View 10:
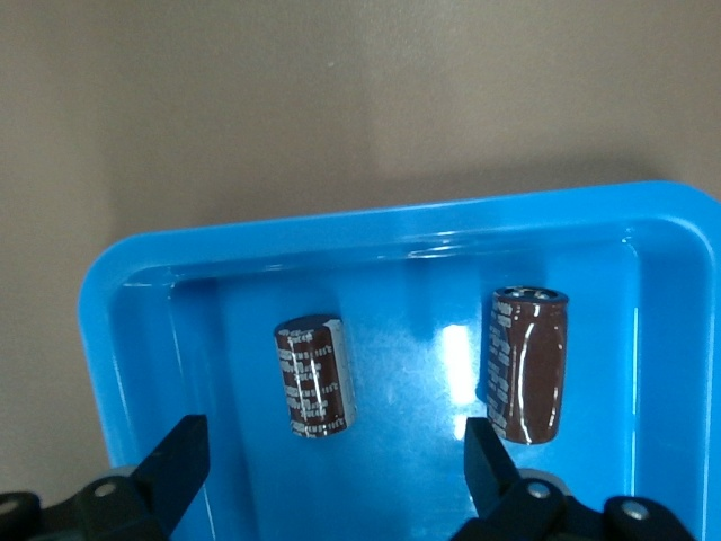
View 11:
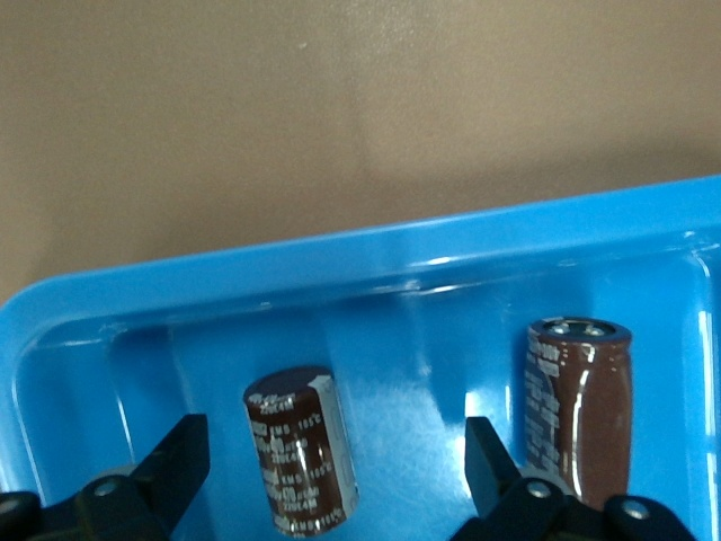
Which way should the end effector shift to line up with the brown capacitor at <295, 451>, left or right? Left
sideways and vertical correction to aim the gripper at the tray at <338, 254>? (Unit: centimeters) Right: 0.3 cm, then up: 7.2 cm
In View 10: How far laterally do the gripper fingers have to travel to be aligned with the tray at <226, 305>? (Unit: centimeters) Left: 5.3 cm
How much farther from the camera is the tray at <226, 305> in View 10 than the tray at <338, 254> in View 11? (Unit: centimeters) 8.2 cm
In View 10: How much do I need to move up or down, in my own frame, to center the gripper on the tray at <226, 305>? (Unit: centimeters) Up: 4.5 cm
